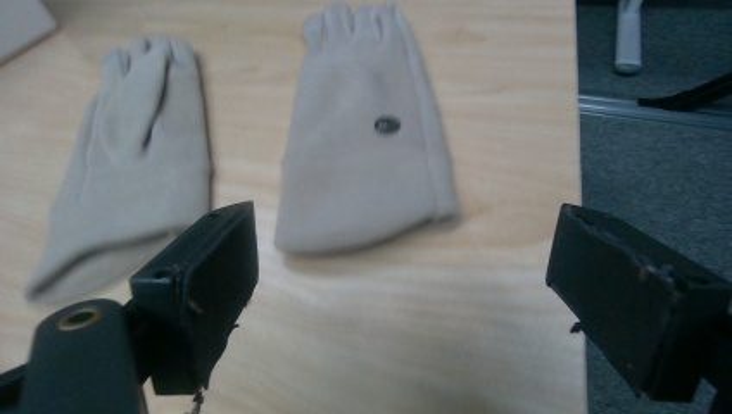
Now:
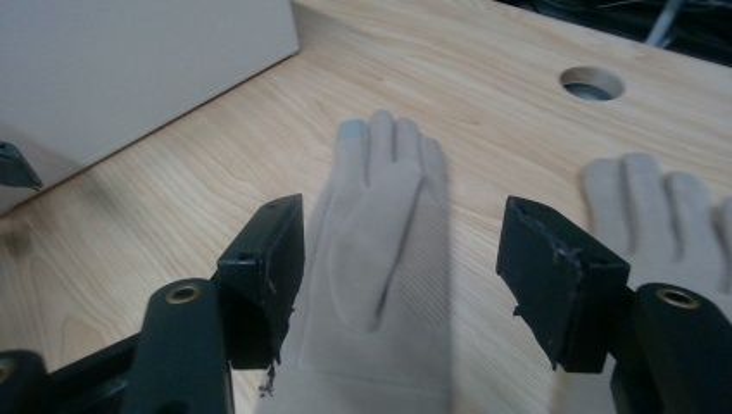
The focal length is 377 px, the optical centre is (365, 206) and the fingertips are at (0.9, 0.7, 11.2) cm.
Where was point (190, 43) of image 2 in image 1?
out of view
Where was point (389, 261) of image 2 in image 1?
[149, 110]
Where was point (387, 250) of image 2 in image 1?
[146, 103]
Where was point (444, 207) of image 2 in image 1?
[197, 77]
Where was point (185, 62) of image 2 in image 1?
out of view
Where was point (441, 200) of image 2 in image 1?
[192, 73]
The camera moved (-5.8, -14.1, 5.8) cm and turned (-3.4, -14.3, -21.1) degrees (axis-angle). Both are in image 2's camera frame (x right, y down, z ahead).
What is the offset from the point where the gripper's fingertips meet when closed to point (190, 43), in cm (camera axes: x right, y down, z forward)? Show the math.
Match in image 1: out of view, so can't triangulate
Estimated depth ≈ 29.3 cm
Right of the camera ≈ -13.7 cm
Down from the camera ≈ -12.8 cm
Offset = (right, down, depth) - fingertips = (-13.7, -12.8, 29.3) - (0.9, 0.7, 11.2) = (-14.6, -13.5, 18.1) cm
Would closing now pinch that exact spot? no
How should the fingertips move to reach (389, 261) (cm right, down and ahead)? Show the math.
Match in image 1: (149, 110)
Lens distortion: small
With the camera's turn undone = (149, 110) rotated by (3.4, 14.3, 21.1) degrees = (303, 45)
Disparity in y = 45 - 261 = -216 px
Pixels from centre = 45 - 206 = -161 px
Depth = (focal length * move down - pixels from centre * move ahead) / disparity = (377 * (-14.1) - (-161) * 5.8) / (-216) = (-5315.7 - (-933.8)) / (-216) = -4381.9 / (-216) = 20.3 cm
Right of the camera = (x - centre x) * depth / focal length = (389 - 365) * 20.3 / 377 = 1.3 cm
Down from the camera = (y - centre y) * depth / focal length = (261 - 206) * 20.3 / 377 = 3.0 cm
Offset = (right, down, depth) - fingertips = (1.3, 3.0, 20.3) - (0.9, 0.7, 11.2) = (0.4, 2.3, 9.1) cm
Would closing now pinch that exact spot? no
